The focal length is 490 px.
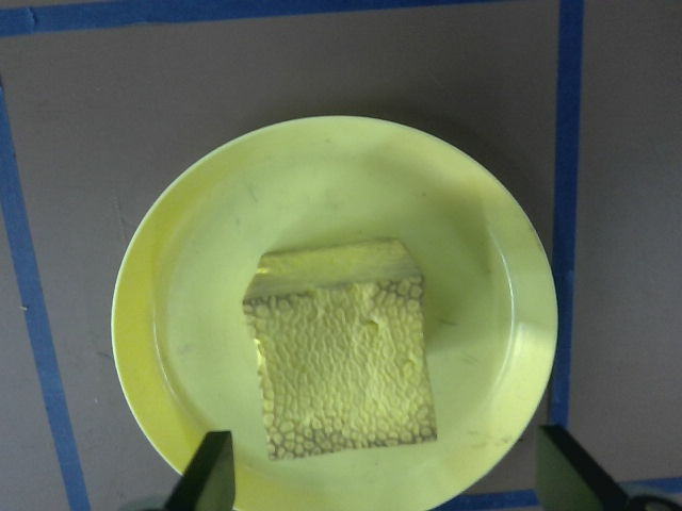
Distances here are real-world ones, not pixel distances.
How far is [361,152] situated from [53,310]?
0.507ft

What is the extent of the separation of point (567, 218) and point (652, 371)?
8.9 cm

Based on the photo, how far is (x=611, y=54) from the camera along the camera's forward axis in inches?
7.96

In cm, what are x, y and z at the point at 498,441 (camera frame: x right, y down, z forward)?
(7.0, 8.5, 22.4)

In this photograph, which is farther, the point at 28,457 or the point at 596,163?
the point at 28,457

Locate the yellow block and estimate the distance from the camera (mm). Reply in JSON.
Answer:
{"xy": [343, 351], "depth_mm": 165}

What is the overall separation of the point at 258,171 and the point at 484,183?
0.092 meters

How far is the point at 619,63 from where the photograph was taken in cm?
20.3

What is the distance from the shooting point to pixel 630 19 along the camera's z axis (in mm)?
199

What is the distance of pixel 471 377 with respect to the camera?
0.751ft

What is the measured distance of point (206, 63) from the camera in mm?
199

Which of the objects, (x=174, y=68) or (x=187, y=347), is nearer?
(x=174, y=68)

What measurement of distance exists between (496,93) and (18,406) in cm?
25.9

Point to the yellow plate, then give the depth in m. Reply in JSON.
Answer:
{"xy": [191, 254], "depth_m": 0.212}

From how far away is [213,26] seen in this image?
196mm

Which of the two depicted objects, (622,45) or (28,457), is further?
(28,457)

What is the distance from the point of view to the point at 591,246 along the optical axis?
0.724 ft

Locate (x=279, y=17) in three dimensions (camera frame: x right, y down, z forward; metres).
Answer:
(-0.026, -0.094, 0.196)

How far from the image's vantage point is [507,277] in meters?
0.215
